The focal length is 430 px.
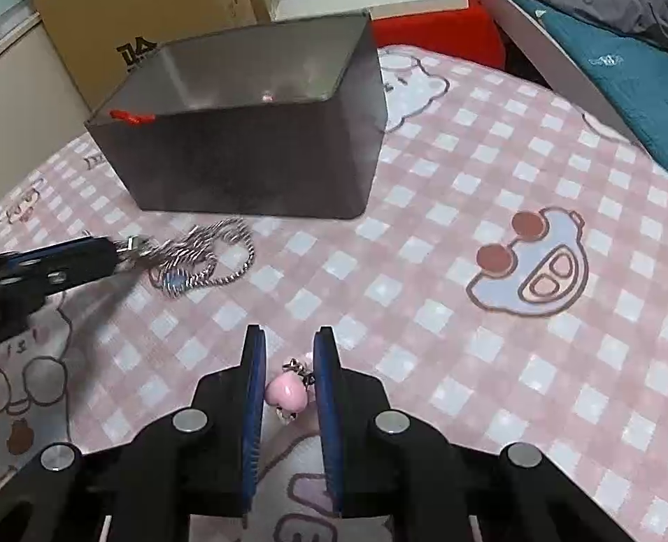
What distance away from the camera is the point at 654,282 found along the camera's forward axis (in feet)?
0.501

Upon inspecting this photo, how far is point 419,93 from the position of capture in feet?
0.836

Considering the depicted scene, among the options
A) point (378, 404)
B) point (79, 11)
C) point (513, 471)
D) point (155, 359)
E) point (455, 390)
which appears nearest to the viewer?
point (513, 471)

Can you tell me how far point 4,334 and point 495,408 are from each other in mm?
166

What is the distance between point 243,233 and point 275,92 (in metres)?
0.106

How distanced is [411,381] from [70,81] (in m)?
1.157

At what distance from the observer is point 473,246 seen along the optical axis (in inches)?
7.26

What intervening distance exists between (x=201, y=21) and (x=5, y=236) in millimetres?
763

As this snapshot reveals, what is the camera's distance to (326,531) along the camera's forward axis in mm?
126

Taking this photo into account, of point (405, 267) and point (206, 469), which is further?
point (405, 267)

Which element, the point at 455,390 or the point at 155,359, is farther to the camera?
the point at 155,359

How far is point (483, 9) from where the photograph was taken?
1139 mm

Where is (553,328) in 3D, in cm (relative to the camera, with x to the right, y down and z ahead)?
(8.7, 2.4, 15.4)

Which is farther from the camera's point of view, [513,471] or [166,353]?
[166,353]

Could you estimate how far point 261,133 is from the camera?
0.571 feet

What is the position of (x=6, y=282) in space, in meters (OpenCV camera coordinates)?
(-0.108, 0.006, 0.113)

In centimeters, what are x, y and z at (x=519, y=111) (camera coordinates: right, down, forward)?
(11.3, -9.2, 22.9)

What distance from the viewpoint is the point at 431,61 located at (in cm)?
27.3

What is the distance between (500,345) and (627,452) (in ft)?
0.224

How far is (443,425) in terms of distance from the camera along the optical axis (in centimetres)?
14.2

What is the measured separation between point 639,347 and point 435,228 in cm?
10.8

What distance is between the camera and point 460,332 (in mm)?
162

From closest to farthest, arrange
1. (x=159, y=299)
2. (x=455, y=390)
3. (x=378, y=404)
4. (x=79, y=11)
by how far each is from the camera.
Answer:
(x=378, y=404), (x=455, y=390), (x=159, y=299), (x=79, y=11)
